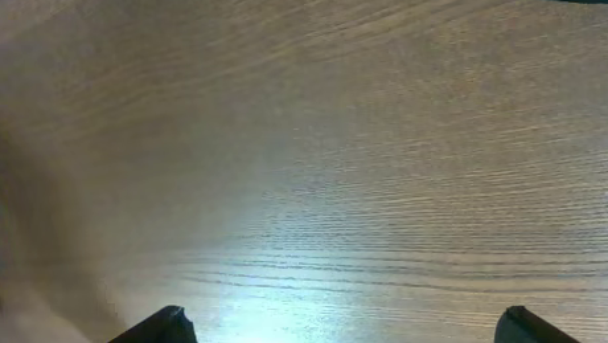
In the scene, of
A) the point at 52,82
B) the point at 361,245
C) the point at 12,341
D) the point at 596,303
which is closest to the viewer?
the point at 596,303

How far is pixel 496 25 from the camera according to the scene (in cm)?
21.4

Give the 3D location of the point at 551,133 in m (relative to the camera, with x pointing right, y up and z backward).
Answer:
(0.132, 0.021, -0.217)

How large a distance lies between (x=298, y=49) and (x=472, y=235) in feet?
0.532

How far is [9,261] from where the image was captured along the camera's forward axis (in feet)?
2.046

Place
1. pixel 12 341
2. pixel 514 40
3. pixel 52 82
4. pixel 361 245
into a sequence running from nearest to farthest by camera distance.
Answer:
pixel 514 40 < pixel 361 245 < pixel 52 82 < pixel 12 341

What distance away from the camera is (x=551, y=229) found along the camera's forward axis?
0.234 meters

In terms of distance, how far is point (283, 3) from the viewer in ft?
0.895

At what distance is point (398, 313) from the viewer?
0.311m

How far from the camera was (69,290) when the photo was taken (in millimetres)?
564

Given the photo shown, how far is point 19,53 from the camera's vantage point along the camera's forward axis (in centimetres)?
43.7

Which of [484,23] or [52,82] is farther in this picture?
[52,82]

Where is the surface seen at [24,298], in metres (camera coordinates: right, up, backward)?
(-0.397, -0.181, -0.645)

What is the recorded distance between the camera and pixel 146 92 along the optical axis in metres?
0.365

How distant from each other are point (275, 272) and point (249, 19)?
0.652ft

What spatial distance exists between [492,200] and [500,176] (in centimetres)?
1.6

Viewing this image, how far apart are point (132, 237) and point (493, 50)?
1.250ft

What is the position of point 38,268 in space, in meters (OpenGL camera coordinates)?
(-0.342, -0.125, -0.585)

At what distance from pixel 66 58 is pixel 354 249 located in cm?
30.9

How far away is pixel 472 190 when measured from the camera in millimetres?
250

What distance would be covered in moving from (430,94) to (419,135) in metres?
0.026

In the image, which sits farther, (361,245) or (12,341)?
(12,341)

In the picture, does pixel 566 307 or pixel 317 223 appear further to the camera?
pixel 317 223
